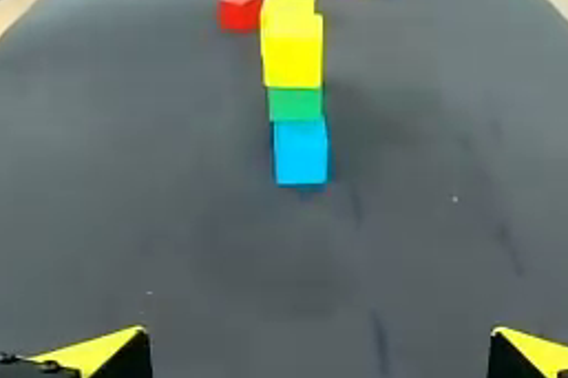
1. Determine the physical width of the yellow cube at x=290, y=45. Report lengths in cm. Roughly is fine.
Approximately 3 cm.
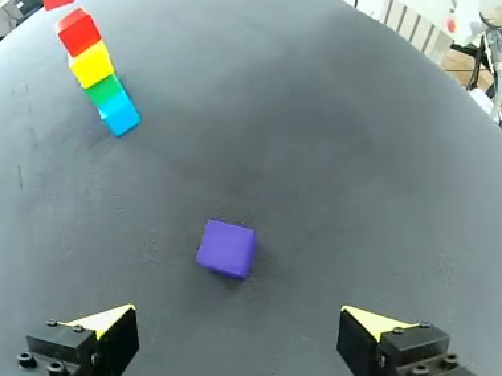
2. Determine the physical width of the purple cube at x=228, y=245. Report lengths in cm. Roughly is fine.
Approximately 3 cm.
